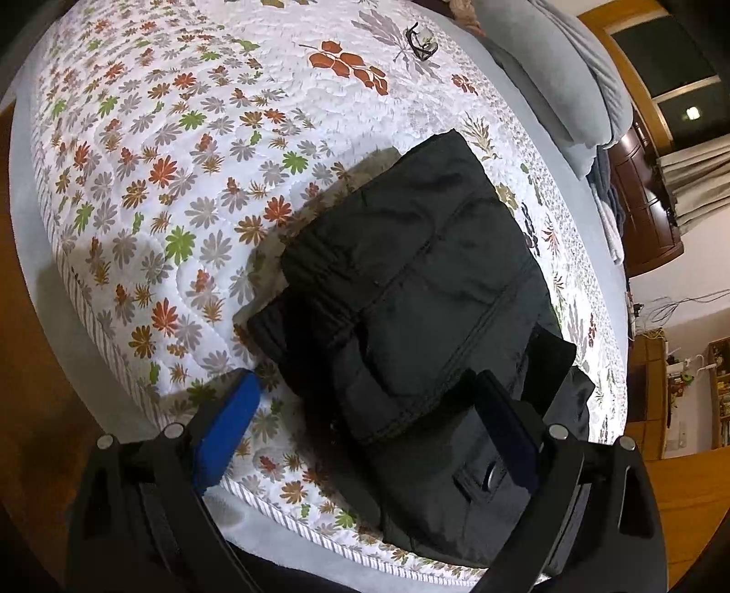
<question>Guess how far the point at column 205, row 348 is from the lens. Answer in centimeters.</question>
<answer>10.1 centimeters</answer>
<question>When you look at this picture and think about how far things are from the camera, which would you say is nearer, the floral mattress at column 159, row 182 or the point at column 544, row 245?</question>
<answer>the floral mattress at column 159, row 182</answer>
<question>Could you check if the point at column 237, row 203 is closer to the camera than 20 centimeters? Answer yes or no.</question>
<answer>yes</answer>
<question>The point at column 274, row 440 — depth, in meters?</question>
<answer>0.114 meters</answer>
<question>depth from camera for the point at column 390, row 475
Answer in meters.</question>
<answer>0.093 meters</answer>
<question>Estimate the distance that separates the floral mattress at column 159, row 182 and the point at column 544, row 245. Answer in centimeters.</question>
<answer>50.9 centimeters</answer>
